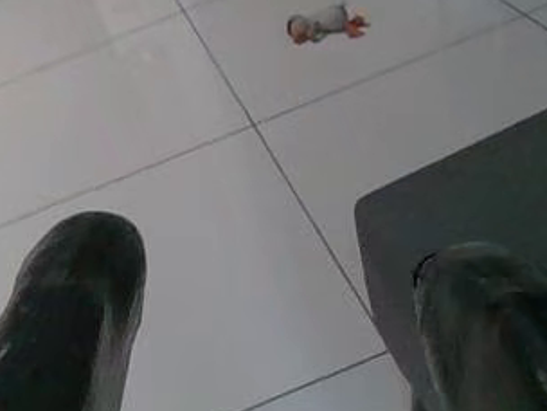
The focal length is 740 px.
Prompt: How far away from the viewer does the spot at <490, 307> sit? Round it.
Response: around 8 cm

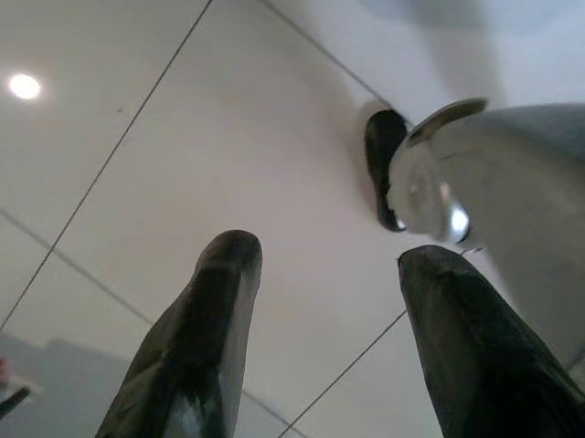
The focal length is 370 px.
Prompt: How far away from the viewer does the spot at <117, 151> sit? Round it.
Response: around 61 cm

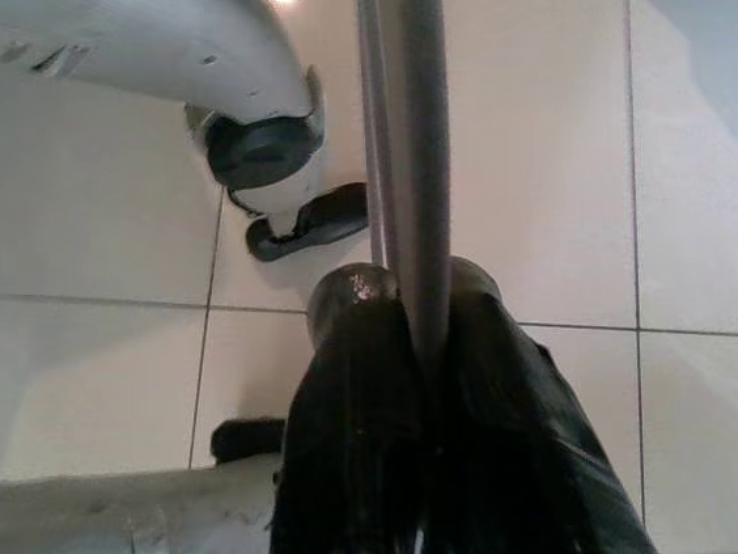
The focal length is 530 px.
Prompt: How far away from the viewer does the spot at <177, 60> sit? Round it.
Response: around 25 cm

